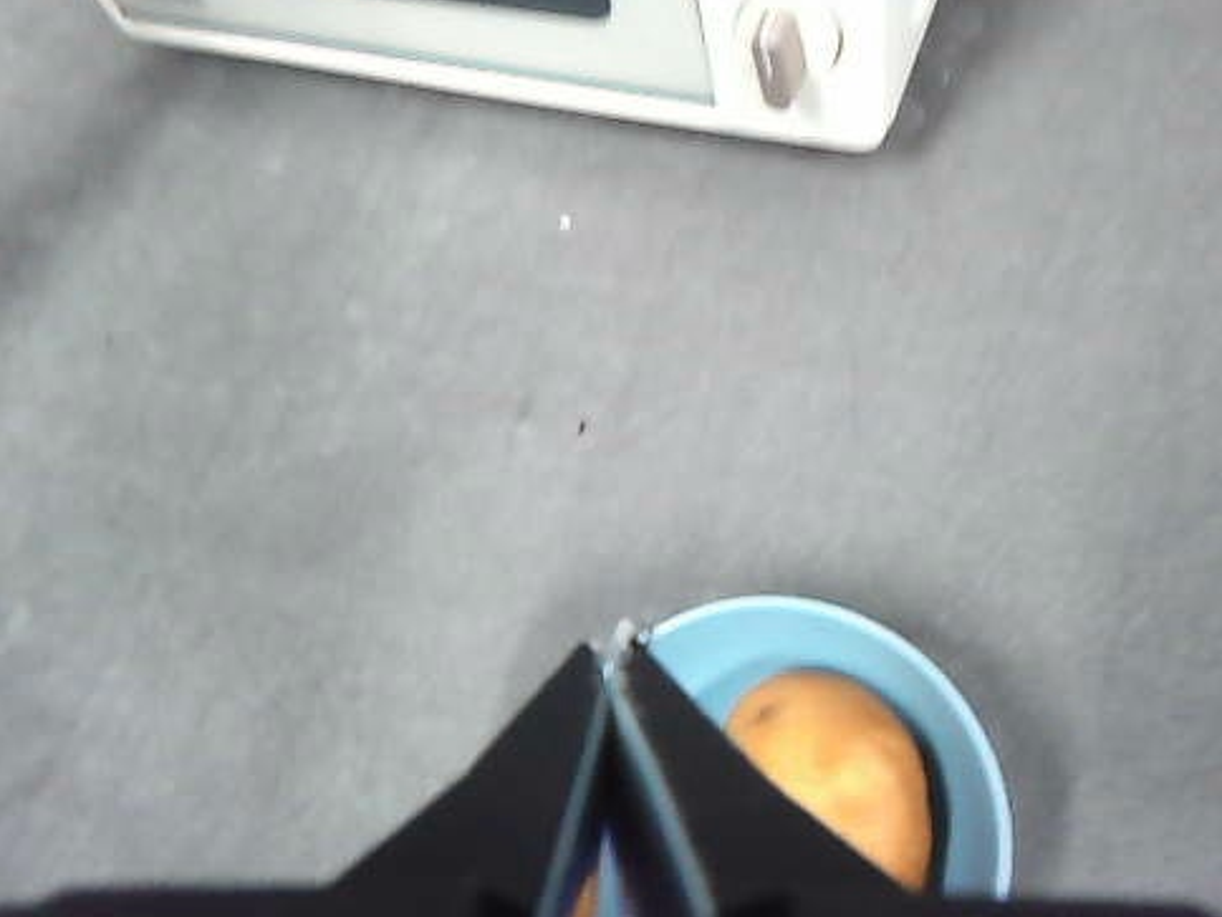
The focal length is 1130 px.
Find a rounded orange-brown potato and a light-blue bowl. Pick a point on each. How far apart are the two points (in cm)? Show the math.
Rounded orange-brown potato: pixel (826, 741), depth ~ 30.1 cm
Light-blue bowl: pixel (718, 647), depth ~ 33.5 cm
Gap across the image ~ 3.2 cm
Depth gap = 33.5 - 30.1 = 3.4 cm
Straight-line distance = sqrt(gap across the image**2 + depth gap**2) = sqrt(3.2**2 + 3.4**2) = 4.7 cm
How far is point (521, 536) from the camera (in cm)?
40.9
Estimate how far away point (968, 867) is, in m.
0.295
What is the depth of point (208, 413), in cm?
46.0
